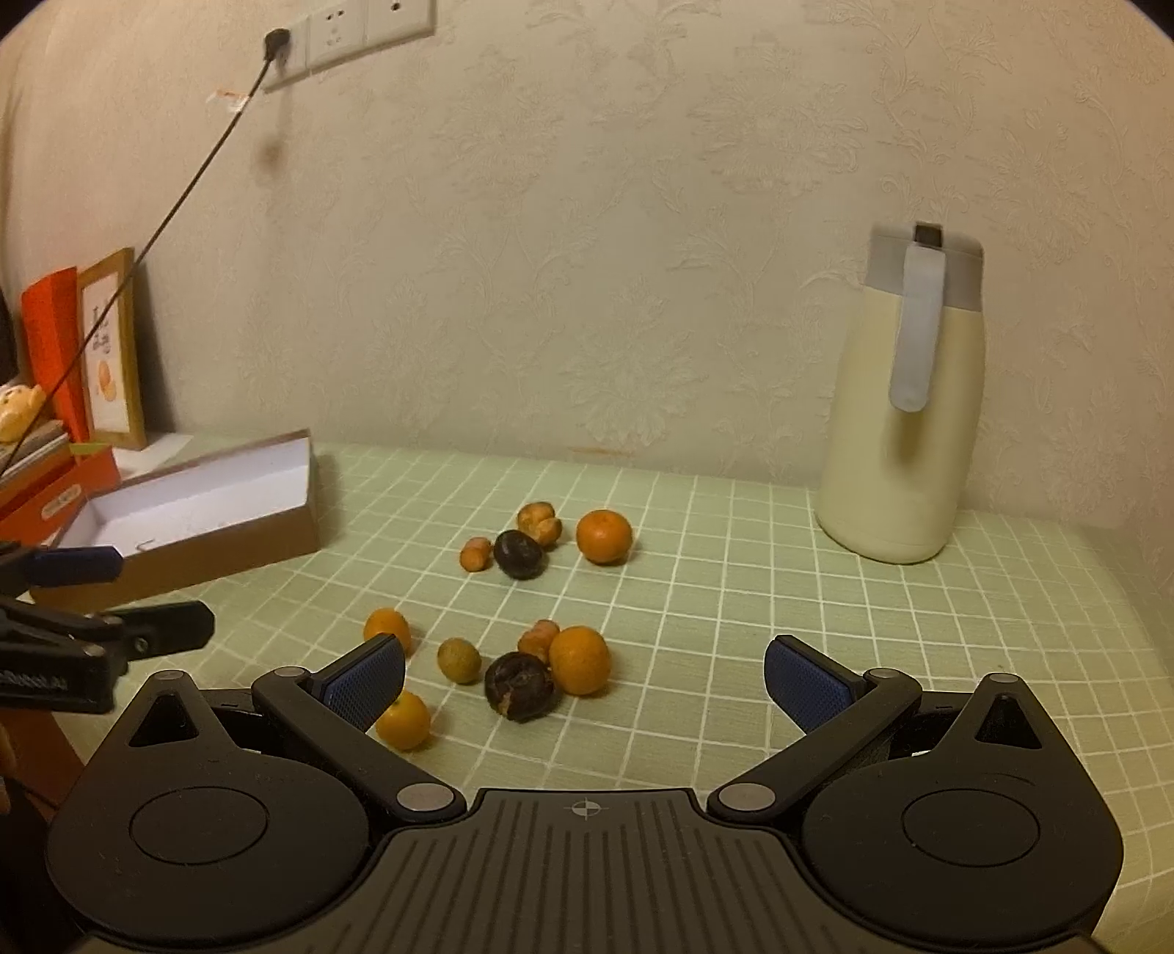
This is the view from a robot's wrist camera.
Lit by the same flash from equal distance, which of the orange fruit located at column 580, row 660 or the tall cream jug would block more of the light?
the tall cream jug
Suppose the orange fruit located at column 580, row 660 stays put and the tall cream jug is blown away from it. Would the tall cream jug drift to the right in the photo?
yes
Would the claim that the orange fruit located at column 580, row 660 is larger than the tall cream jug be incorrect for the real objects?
yes
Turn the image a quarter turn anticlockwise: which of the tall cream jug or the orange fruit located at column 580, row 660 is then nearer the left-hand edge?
the tall cream jug
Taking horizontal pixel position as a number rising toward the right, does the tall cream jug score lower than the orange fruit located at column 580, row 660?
no
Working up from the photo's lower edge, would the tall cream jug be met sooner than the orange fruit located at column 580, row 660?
no
